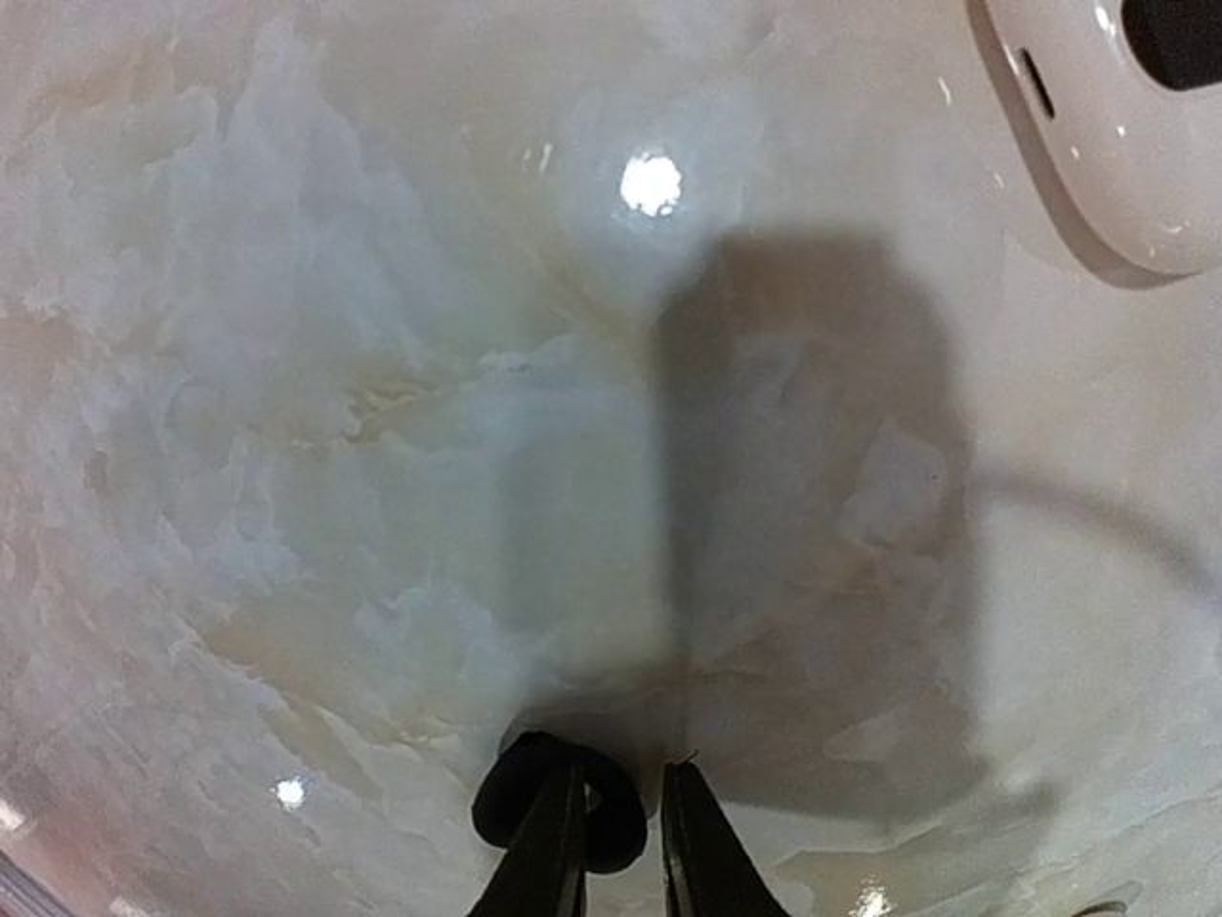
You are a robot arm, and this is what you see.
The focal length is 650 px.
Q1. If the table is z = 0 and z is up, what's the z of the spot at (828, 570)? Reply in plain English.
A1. Measured up from the table, the spot at (828, 570) is at 0.0 centimeters.

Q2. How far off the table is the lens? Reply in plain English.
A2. The lens's height over the table is 8.2 centimeters.

